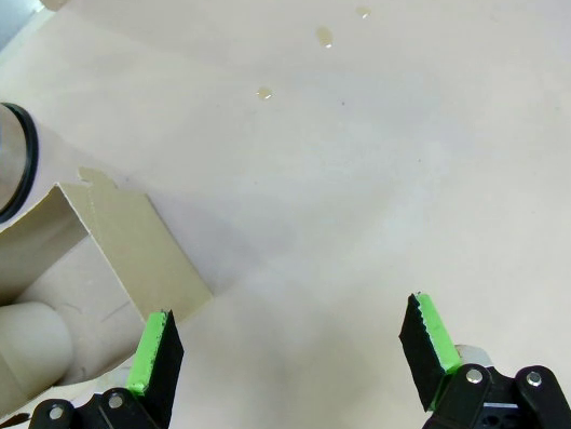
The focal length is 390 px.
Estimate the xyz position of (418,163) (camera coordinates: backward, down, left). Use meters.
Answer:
(-0.234, -0.031, -0.083)

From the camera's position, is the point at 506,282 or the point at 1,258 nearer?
the point at 1,258

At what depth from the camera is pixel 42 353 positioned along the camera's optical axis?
20.8 cm

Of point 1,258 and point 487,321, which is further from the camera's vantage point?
point 487,321

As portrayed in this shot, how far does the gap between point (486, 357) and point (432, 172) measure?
0.152m

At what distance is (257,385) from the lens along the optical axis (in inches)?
9.24

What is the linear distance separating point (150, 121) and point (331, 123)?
0.122 m

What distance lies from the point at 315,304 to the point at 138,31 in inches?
9.11

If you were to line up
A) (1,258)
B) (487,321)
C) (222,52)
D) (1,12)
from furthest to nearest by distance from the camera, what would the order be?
(1,12)
(222,52)
(487,321)
(1,258)

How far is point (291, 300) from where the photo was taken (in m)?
0.236

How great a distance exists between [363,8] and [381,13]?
1.3 cm

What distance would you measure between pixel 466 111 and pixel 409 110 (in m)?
0.040

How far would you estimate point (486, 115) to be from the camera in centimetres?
23.1

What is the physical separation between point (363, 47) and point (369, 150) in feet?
0.235

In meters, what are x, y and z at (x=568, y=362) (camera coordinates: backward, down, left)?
(-0.214, 0.105, -0.204)

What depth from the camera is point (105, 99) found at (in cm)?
25.7

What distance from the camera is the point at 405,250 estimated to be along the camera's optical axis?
0.759ft

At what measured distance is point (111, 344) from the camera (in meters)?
0.245

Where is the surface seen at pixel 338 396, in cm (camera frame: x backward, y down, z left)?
(-22.9, 11.5, -3.4)

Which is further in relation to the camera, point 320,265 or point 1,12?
point 1,12

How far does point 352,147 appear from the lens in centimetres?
23.8

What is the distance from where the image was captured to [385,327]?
9.04 inches

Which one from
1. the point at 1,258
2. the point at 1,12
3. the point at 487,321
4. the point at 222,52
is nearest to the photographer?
the point at 1,258
